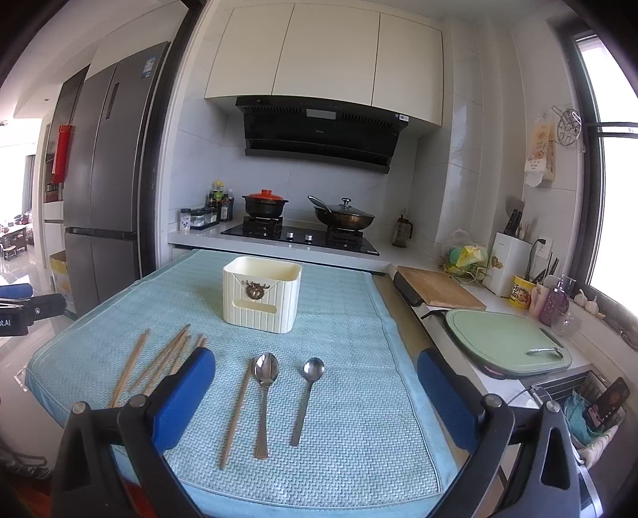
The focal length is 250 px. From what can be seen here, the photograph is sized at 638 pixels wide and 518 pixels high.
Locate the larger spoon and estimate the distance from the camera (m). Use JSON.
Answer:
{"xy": [265, 394], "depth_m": 0.347}

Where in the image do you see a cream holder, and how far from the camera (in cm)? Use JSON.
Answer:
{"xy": [260, 295], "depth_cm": 49.4}

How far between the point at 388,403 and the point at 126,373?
45.4cm

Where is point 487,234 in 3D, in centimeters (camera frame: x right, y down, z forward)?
(76.2, -18.5, 88.2)

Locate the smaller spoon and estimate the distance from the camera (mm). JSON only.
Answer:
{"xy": [306, 394], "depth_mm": 366}

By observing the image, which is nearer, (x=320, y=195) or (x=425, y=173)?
(x=425, y=173)

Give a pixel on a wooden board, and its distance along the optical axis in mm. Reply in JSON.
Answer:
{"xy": [436, 289], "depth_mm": 698}

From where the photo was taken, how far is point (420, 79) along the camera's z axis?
2.924ft

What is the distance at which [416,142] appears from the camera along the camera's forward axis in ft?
4.380

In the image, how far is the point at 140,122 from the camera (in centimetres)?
77.5

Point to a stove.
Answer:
(299, 235)

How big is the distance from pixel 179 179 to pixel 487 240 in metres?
1.464

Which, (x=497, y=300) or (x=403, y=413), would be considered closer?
(x=403, y=413)

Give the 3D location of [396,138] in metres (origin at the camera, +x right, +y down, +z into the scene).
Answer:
(0.459, -0.776, 1.174)

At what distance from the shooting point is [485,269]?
86.1 cm

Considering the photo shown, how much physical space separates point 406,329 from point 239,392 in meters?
0.457

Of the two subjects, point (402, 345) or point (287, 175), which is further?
point (287, 175)

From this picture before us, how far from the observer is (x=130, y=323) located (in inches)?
17.24

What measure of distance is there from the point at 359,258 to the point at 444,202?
0.499m

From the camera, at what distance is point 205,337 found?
45.5cm

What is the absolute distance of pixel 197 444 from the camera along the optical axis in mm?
234

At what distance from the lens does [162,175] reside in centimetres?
86.0
